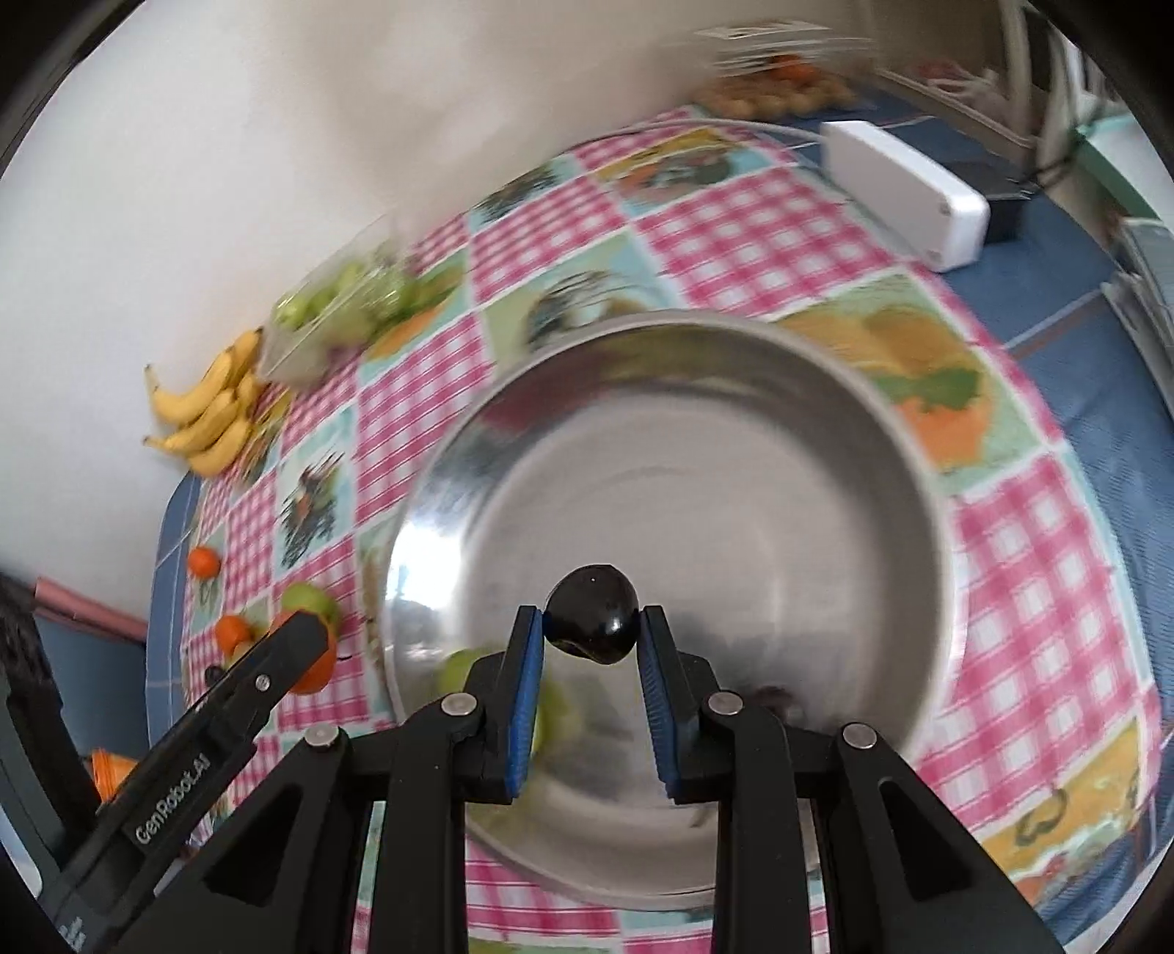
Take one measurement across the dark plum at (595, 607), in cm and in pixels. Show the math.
Actual size ≈ 2.7 cm
Opposite edges: (579, 657), (609, 565)
Size in the image = sqrt((609 - 579)^2 + (657 - 565)^2) = 97 px
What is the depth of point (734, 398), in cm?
18.1
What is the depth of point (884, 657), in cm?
12.1
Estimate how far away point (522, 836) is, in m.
0.14
